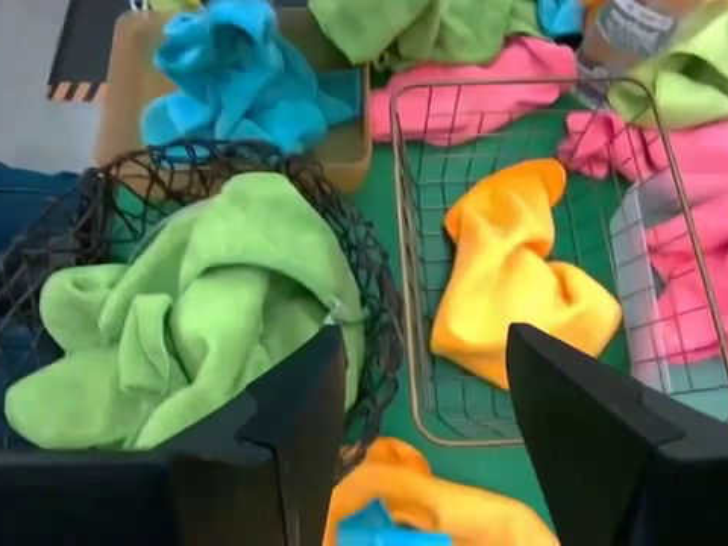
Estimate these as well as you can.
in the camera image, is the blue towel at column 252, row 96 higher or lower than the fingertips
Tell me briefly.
In the camera image, the blue towel at column 252, row 96 appears higher than the fingertips.
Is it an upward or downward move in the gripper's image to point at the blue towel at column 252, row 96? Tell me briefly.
In the picture, up.
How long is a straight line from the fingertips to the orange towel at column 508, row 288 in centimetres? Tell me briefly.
Distance is 31.1 cm.
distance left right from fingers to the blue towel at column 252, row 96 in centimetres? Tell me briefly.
Should be 12.1 cm to the left.
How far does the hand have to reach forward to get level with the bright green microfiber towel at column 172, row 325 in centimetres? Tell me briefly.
Close to 19.5 cm.
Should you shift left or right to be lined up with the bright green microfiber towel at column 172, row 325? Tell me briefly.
I'm going with left.
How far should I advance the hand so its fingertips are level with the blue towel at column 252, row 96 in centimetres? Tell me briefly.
Approx. 36.8 cm.
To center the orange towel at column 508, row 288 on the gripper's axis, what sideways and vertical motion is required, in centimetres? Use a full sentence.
Move the gripper 9.8 cm to the right and 10.0 cm down.
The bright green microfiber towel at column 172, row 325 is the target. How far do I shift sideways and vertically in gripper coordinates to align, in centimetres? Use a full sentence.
The gripper should go 14.6 cm to the left and 9.2 cm down.
